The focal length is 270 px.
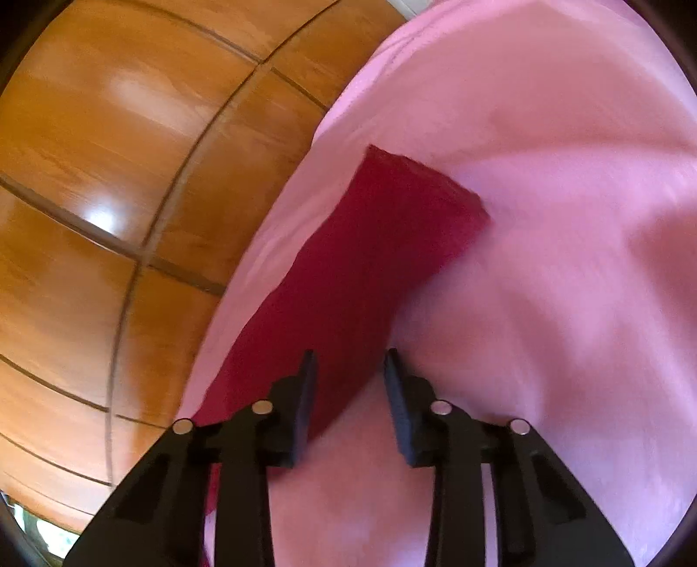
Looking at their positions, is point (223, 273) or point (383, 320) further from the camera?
point (223, 273)

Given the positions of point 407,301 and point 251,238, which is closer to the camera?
point 407,301

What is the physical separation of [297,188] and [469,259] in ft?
0.900

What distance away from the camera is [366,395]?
0.365 ft

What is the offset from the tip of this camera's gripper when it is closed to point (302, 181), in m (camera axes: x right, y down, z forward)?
(-0.059, -0.173, 0.182)

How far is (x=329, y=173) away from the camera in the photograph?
24.7cm

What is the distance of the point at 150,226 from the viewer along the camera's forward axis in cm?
34.1

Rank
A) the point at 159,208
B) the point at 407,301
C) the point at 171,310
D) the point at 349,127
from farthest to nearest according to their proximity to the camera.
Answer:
the point at 171,310 → the point at 159,208 → the point at 349,127 → the point at 407,301

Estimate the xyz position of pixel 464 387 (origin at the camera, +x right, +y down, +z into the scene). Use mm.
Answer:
(40, 33, 81)

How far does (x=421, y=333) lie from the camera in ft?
0.341

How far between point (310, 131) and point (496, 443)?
0.495m

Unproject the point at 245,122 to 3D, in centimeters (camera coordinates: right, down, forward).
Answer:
(-17.1, -27.8, 35.6)

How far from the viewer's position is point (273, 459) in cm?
6.4

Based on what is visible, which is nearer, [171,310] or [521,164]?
[521,164]

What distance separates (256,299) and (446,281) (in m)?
0.212

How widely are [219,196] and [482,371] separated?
1.444 feet

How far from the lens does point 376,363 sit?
0.116m

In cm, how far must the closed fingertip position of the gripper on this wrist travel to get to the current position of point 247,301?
20.0

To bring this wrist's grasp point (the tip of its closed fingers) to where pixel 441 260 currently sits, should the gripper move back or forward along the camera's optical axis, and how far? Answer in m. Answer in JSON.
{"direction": "back", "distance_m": 0.026}

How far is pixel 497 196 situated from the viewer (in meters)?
0.095

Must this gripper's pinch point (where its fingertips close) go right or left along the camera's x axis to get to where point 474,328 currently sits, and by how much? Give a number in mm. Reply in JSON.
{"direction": "right", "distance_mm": 43}

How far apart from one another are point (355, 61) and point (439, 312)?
21.43 inches

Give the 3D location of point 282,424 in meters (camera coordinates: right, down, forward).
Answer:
(-0.021, 0.041, 0.074)

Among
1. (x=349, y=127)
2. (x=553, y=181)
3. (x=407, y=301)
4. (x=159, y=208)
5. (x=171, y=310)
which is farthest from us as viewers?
(x=171, y=310)

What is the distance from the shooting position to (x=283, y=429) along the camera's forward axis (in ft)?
0.235

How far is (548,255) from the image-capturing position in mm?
71
